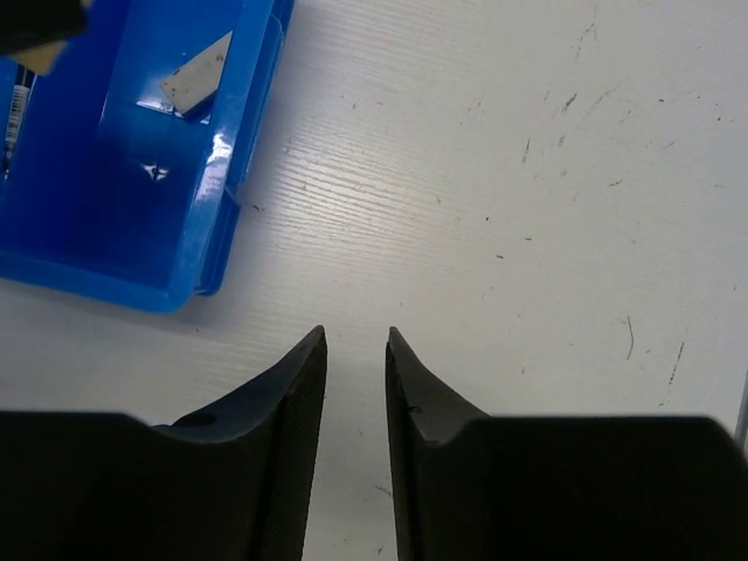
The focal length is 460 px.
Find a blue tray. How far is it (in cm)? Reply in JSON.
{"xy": [120, 207], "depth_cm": 25.3}
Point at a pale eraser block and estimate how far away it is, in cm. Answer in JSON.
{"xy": [195, 81], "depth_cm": 24.7}
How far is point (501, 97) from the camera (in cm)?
28.4
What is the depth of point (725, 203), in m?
0.304
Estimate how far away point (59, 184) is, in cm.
22.8
